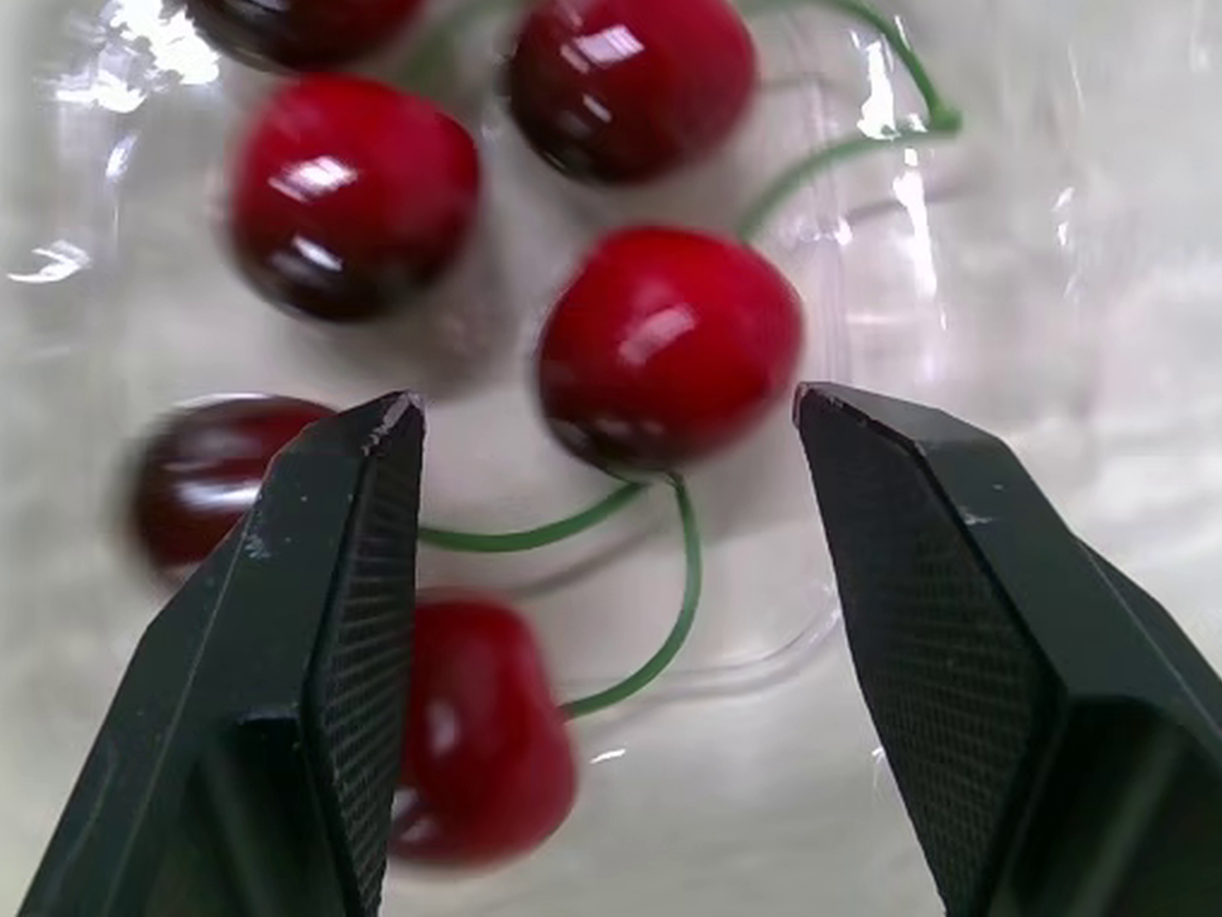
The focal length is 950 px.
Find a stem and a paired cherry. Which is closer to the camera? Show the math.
Stem: at (671, 646), depth ≈ 12.7 cm
Paired cherry: at (351, 190), depth ≈ 10.6 cm
Comparison: 10.6 < 12.7
Closer: paired cherry
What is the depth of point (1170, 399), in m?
0.132
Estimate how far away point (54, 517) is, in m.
0.122
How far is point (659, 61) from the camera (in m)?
0.108
